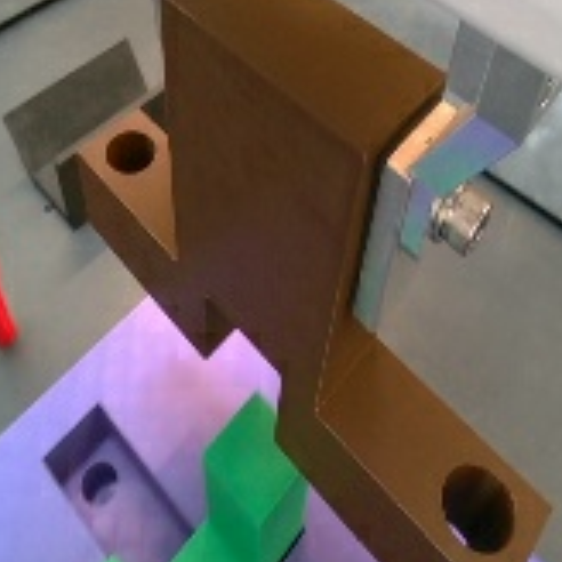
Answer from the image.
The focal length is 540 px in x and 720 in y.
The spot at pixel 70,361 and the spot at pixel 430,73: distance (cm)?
28.6 cm.
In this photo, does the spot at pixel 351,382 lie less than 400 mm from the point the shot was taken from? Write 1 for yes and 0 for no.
1
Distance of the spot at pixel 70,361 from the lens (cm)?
34.0 cm.
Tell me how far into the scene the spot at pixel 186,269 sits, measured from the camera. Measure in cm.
18.4 cm.
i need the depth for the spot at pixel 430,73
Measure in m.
0.123 m.
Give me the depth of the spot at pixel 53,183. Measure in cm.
41.3 cm.
